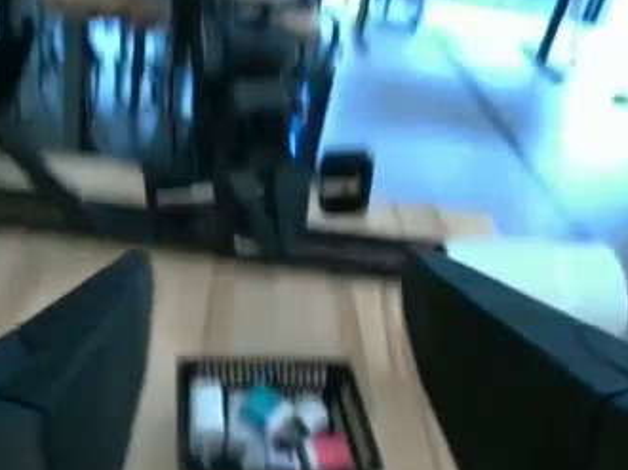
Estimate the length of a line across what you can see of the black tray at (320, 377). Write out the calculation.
Physical size: about 15.6 cm
Edge pixels: (177, 427), (370, 427)
Size in the image = 370 - 177 = 193 px
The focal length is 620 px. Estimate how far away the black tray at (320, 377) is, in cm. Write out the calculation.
Distance = focal length * physical size / size in the image = 620 * 15.6 / 193 = 50.1 cm
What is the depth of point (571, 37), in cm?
413.8
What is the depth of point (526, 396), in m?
0.070
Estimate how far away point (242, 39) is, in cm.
52.5
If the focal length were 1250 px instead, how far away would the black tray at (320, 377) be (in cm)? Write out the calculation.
Distance = focal length * physical size / size in the image = 1250 * 15.6 / 193 = 101.0 cm
